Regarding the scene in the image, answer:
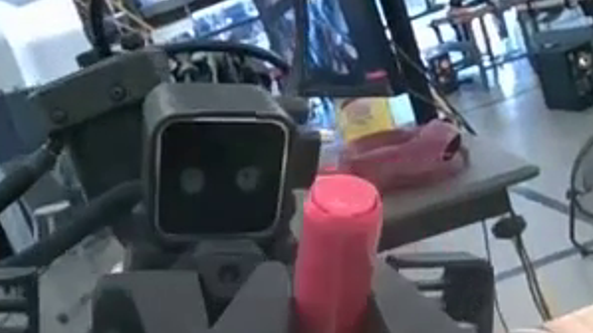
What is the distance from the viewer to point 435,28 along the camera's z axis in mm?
5198

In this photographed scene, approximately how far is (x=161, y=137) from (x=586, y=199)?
277.5cm

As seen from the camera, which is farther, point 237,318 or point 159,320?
point 159,320

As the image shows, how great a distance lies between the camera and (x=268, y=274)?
0.099 metres

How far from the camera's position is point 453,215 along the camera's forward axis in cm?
87.8

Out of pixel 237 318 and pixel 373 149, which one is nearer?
pixel 237 318

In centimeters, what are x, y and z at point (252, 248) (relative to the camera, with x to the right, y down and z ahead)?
(-1.5, 2.8, 21.6)

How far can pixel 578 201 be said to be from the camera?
268.0 centimetres

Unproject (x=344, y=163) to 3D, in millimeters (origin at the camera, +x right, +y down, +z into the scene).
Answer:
(74, -4, 1045)

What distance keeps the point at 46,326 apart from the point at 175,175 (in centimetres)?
6.1

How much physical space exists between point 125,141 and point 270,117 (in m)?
0.078

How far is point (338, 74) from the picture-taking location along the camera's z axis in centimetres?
97.8

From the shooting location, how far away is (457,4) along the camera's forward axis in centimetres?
515.0

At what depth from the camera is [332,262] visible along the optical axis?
0.081m

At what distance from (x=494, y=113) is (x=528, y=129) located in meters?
0.582

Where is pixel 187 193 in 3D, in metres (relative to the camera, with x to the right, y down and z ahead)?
(-0.036, 0.009, 0.210)

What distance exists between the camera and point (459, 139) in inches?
38.87

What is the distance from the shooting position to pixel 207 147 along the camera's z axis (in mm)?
206

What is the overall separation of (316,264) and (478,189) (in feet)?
2.727

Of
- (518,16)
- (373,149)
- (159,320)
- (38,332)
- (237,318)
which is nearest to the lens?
(237,318)

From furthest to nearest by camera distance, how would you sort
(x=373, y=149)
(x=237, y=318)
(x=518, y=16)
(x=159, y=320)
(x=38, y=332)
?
1. (x=518, y=16)
2. (x=373, y=149)
3. (x=38, y=332)
4. (x=159, y=320)
5. (x=237, y=318)

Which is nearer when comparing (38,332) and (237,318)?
(237,318)

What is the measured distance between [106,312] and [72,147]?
107 millimetres
